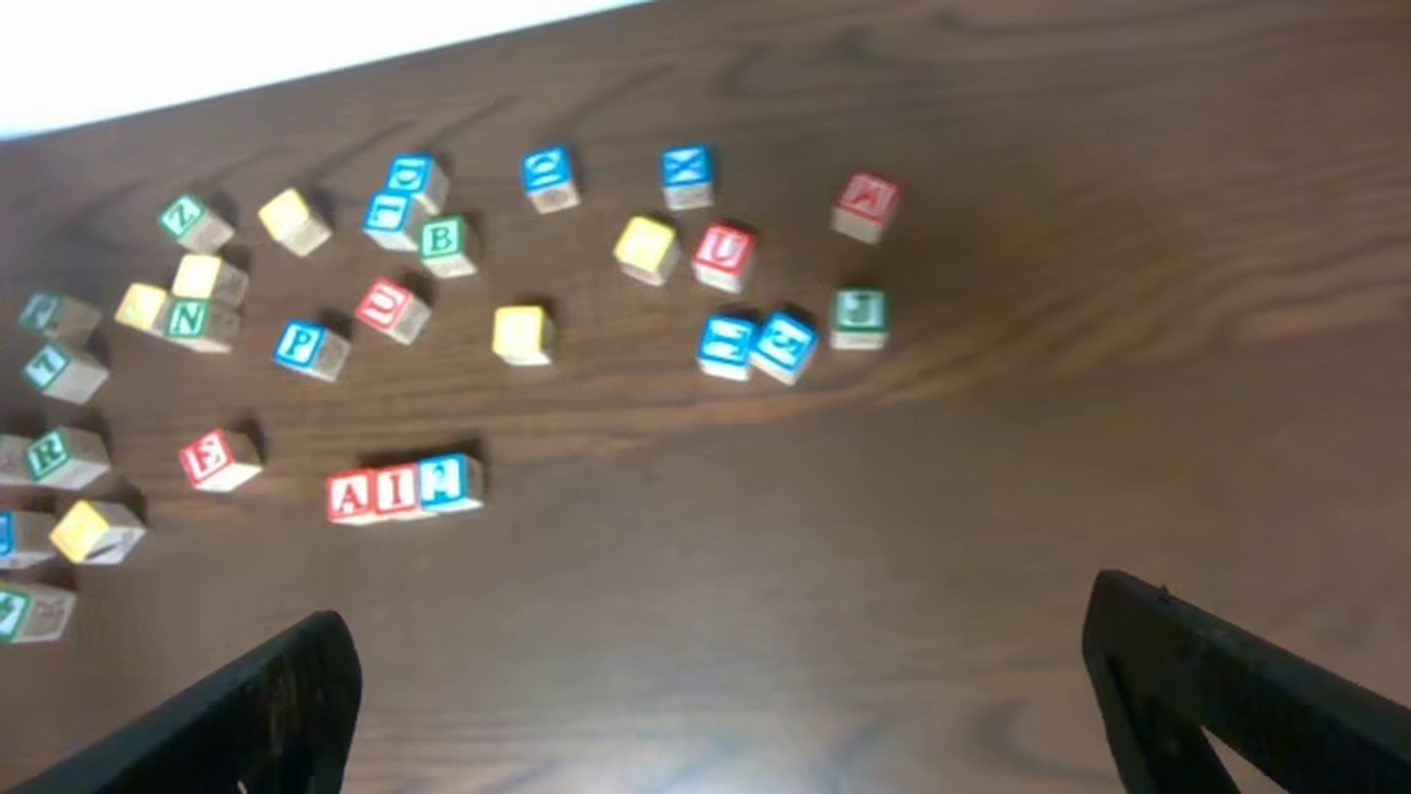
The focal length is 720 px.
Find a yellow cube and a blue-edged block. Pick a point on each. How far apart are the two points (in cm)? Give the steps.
Yellow cube: pixel (649, 250), depth ≈ 46.8 cm
Blue-edged block: pixel (728, 334), depth ≈ 44.6 cm
Gap in the image plane ≈ 7.6 cm
Depth gap = 46.8 - 44.6 = 2.2 cm
Distance = √(gap in the image plane² + depth gap²) = √(7.6² + 2.2²) = 7.9 cm
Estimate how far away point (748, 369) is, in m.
0.456
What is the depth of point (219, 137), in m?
0.571
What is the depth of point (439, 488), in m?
0.441
